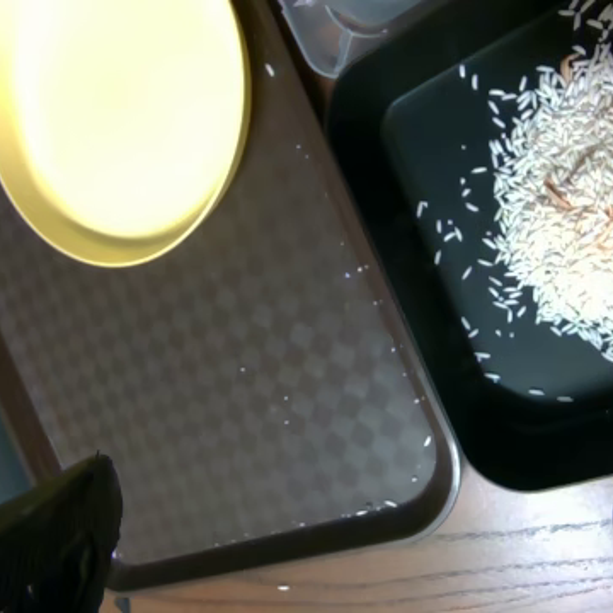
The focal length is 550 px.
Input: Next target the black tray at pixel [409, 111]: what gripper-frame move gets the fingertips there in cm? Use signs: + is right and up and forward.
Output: [2, 5, 19]
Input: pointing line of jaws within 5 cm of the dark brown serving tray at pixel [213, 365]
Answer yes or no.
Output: No
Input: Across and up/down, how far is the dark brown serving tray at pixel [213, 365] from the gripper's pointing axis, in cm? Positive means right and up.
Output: [-9, -9]
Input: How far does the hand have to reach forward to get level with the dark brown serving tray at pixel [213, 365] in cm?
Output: 20
